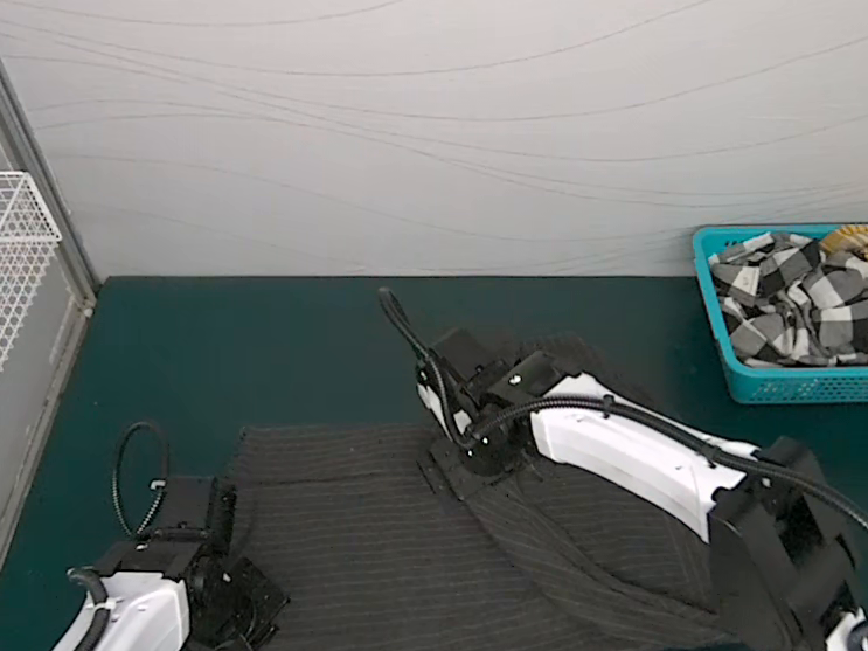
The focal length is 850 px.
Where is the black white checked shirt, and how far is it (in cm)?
(787, 299), 111.9 cm
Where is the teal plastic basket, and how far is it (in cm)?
(754, 385), 106.5 cm
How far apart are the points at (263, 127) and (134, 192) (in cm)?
21.3
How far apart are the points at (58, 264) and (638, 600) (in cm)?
90.7
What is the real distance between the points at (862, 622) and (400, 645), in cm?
47.7
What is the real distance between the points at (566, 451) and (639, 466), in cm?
7.6
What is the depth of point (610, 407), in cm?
65.7
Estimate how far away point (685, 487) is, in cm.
59.6
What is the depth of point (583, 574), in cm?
89.7
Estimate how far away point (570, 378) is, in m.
0.710
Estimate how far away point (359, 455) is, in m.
1.047
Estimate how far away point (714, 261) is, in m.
1.179
